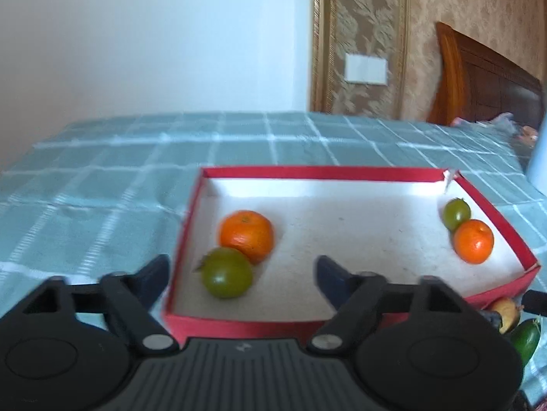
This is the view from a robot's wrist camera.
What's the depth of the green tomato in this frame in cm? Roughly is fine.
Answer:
18 cm.
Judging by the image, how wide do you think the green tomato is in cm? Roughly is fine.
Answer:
3 cm.
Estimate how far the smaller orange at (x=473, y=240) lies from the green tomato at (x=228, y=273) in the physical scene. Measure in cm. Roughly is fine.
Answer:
22 cm.
